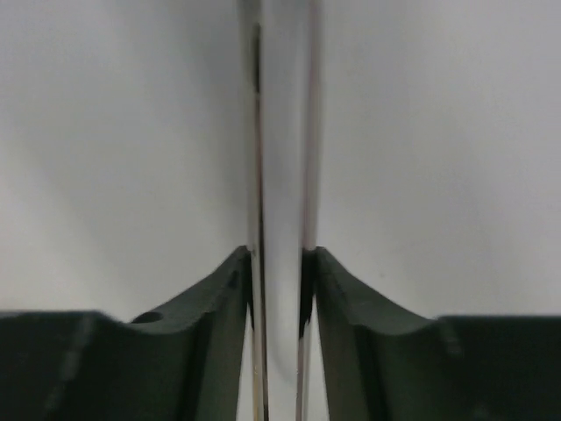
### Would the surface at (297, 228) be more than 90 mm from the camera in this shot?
Yep.

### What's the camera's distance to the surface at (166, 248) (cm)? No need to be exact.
Around 18 cm.

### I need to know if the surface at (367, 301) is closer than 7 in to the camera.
Yep.

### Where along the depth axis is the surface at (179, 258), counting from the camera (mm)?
Around 185 mm.

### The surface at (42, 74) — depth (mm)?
Around 157 mm.

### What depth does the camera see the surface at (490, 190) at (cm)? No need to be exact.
Around 16 cm.

